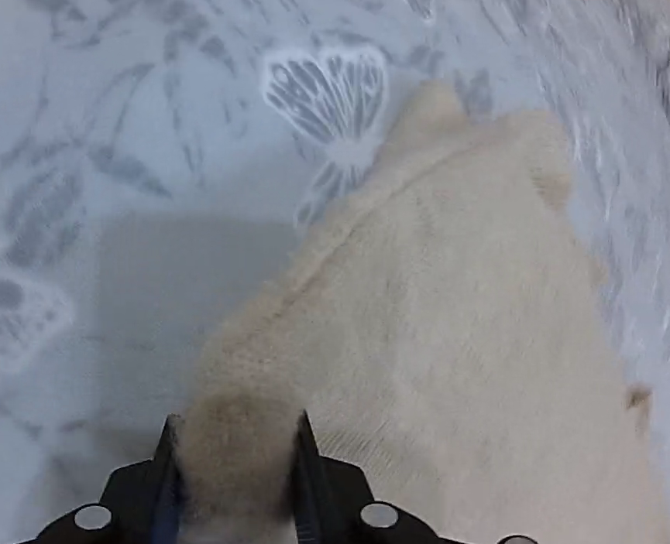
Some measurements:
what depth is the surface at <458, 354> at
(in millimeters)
201 mm
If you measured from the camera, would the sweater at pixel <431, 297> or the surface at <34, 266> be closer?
The surface at <34, 266>
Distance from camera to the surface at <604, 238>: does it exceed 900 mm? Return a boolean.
False
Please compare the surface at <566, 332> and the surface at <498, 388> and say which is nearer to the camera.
The surface at <498, 388>
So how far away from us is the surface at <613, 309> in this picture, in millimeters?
375 mm
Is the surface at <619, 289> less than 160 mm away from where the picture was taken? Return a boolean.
False
